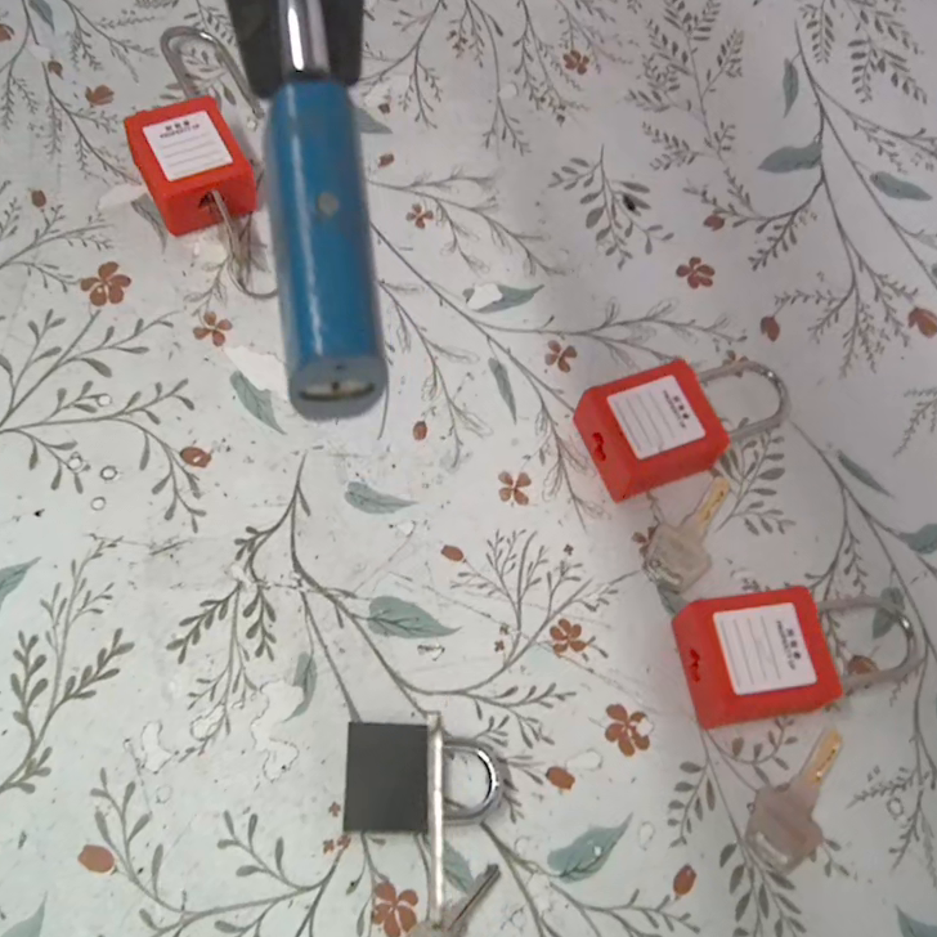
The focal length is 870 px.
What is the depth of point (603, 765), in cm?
29.3
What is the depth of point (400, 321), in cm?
35.4
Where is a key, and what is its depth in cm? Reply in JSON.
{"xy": [781, 832], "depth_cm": 29.0}
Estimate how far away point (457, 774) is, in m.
0.286
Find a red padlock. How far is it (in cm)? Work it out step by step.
Position in the image: (653, 434)
Endpoints: (666, 365), (703, 473)
Apparent size = √((703 - 666)² + (473 - 365)²) = 114 px
Real size ≈ 4.2 cm
Distance = focal length × real size / apparent size = 870 × 4.2 / 114 = 32.1 cm
